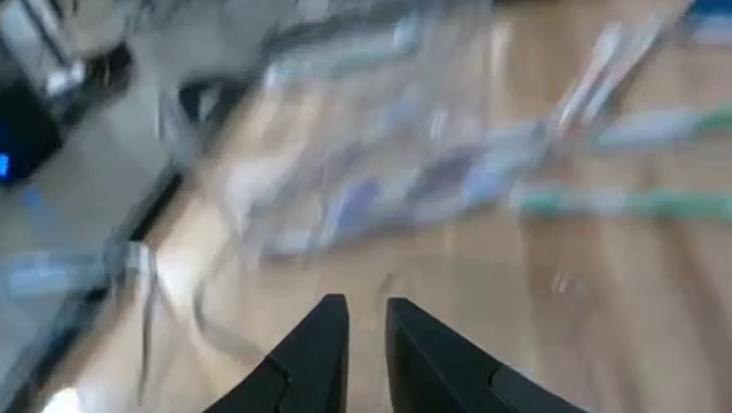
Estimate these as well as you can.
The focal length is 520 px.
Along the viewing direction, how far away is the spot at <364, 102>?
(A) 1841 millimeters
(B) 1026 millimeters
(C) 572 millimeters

C

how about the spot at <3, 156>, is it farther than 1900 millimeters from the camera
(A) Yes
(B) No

A

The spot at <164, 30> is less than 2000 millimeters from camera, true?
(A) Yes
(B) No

B

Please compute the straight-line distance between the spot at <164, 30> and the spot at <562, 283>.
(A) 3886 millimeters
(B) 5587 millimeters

B

